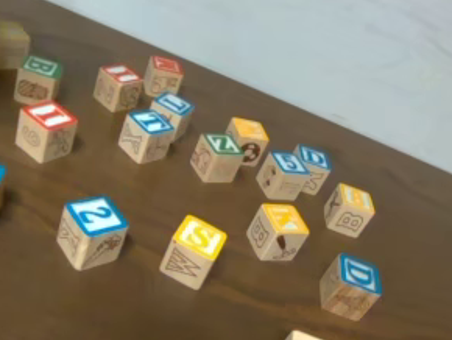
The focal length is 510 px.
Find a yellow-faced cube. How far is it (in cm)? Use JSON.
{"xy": [198, 240], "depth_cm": 31.9}
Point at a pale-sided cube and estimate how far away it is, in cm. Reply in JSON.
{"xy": [94, 225], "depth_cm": 29.7}
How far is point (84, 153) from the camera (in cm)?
39.6
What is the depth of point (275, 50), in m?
0.580
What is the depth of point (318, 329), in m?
0.342
